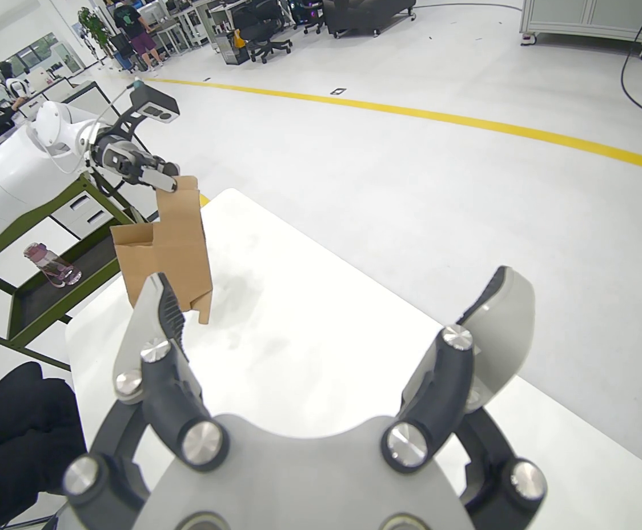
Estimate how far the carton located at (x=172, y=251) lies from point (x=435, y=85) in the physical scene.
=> Just about 252.1 centimeters.
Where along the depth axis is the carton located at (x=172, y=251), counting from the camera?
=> Close to 41.6 centimeters.
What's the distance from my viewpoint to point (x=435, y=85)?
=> Its depth is about 211.6 centimeters.
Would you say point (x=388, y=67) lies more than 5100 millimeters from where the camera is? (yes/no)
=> no
